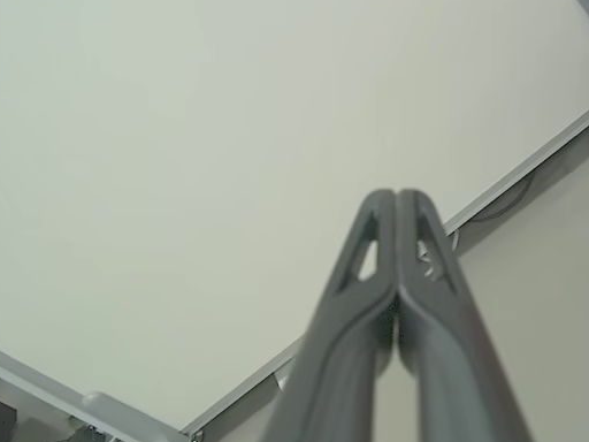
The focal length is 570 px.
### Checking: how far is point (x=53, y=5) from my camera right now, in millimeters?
roughly 651 mm

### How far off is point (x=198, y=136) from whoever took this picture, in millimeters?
roughly 733 mm

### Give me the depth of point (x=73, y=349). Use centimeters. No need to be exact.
roughly 93 cm

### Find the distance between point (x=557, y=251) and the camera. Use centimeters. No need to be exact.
roughly 71 cm

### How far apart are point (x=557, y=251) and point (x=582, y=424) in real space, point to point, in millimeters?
roughly 241 mm

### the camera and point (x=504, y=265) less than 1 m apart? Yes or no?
yes

